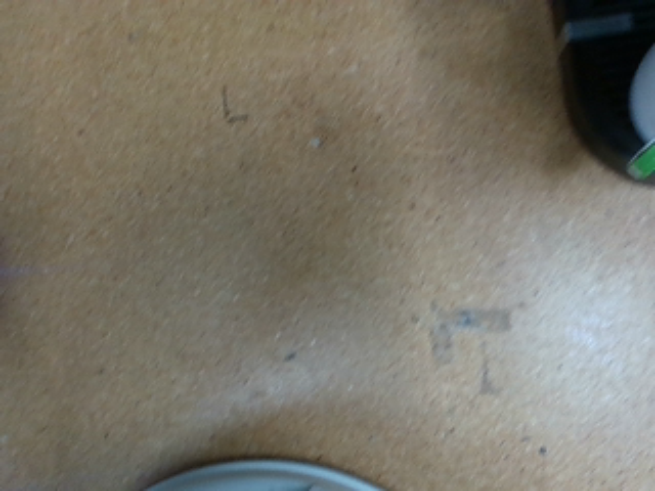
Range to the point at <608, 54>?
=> 32.3 cm.
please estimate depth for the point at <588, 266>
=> 34.7 cm.
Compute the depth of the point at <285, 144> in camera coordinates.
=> 37.8 cm.
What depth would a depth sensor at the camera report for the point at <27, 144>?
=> 40.4 cm.
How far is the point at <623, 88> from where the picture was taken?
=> 32.1 cm.
